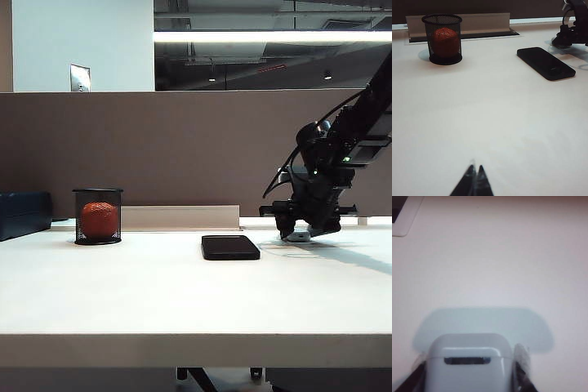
> From the camera, how far is the plain white desktop located at (518, 270)?
A: 137 millimetres
B: 455 millimetres
C: 249 millimetres
A
> Order the point at (481, 376) and the point at (529, 282) by distance to the camera: which is closest?
A: the point at (481, 376)
B: the point at (529, 282)
A
> If I drew a straight line from the point at (481, 376) to the plain white desktop located at (518, 270), how long would it be?
A: 52 millimetres
B: 79 millimetres
C: 119 millimetres
D: 35 millimetres
B
